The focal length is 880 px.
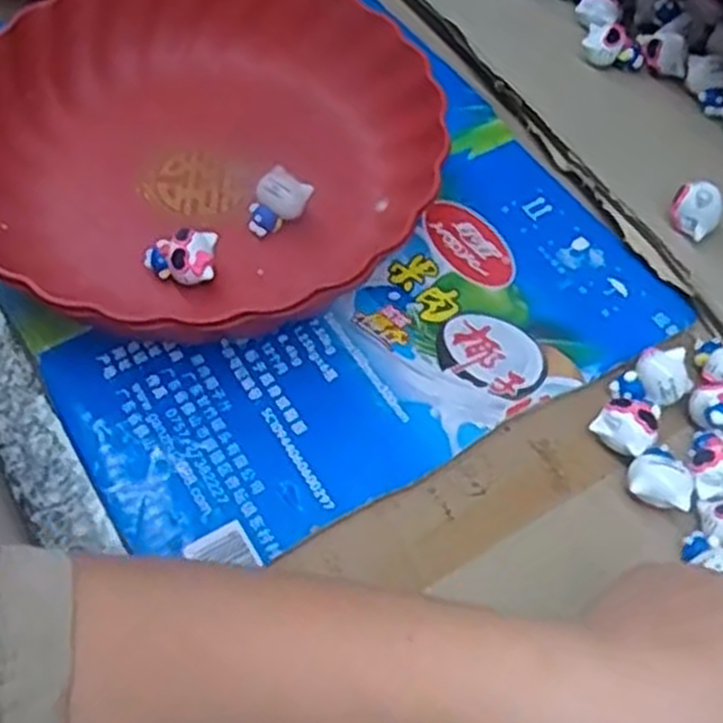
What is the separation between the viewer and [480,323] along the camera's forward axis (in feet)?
1.429

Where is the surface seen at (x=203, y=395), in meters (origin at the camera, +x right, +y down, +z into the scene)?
(-0.073, 0.016, 0.405)

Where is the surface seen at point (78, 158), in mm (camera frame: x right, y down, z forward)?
(-155, -111, 472)

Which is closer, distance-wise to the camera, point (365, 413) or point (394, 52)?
point (365, 413)

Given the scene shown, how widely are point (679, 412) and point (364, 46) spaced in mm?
251

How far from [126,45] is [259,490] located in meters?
0.283

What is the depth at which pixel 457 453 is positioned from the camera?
39.6 centimetres

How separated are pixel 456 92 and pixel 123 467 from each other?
0.293 m

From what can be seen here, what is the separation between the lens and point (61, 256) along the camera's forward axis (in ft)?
1.425

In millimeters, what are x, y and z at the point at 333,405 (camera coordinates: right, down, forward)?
(-13, 21, 407)

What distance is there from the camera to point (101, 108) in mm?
494

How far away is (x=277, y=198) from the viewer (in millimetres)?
438

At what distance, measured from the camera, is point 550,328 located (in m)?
0.436

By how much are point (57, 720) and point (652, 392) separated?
28.3 cm

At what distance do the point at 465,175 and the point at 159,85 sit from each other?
186 mm

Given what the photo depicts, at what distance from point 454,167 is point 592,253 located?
9.0 cm

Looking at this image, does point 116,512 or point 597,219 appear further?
point 597,219

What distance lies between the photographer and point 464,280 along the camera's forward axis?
0.450 metres

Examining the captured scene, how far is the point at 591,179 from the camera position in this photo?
1.547 ft

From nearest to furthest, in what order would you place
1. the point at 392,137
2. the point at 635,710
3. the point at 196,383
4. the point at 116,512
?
1. the point at 635,710
2. the point at 116,512
3. the point at 196,383
4. the point at 392,137

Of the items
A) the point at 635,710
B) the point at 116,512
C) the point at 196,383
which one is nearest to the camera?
the point at 635,710

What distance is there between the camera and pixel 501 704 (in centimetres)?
25.2

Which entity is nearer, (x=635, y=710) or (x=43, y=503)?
(x=635, y=710)
